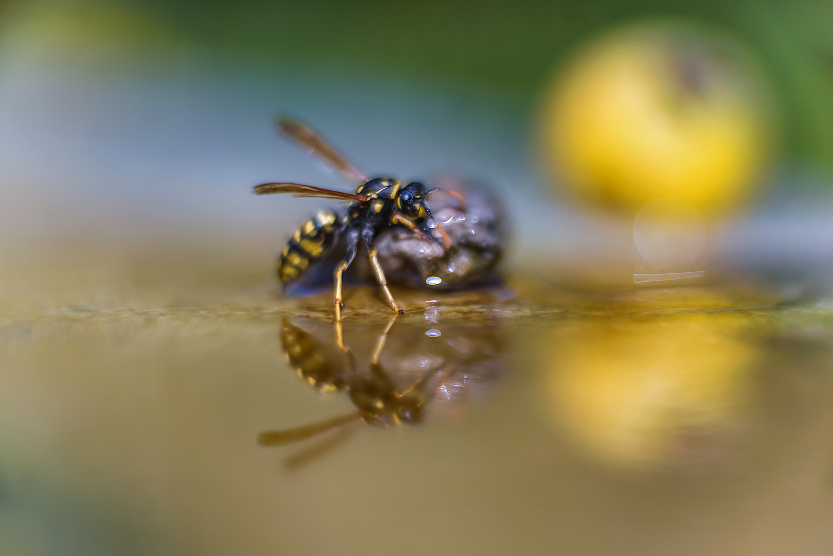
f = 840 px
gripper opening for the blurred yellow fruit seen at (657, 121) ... 3 cm.
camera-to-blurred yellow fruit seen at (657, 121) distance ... 10 cm.
